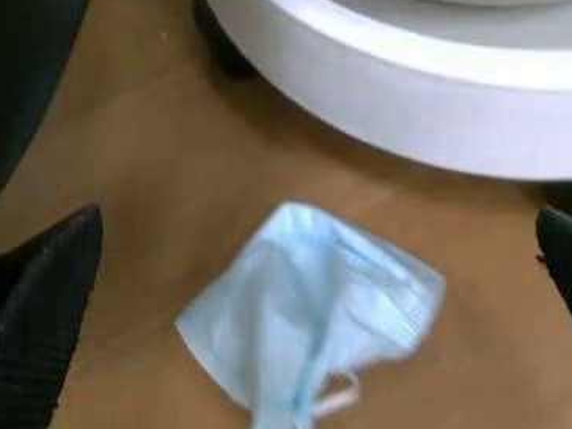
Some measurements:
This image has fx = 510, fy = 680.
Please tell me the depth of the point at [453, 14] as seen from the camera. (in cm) 22.1 cm
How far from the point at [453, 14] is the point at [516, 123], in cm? 4.4 cm
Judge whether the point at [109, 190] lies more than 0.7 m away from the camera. no
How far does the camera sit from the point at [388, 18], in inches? 8.8 in
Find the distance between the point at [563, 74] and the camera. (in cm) 19.7 cm
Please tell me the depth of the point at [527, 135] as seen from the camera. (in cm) 21.1 cm
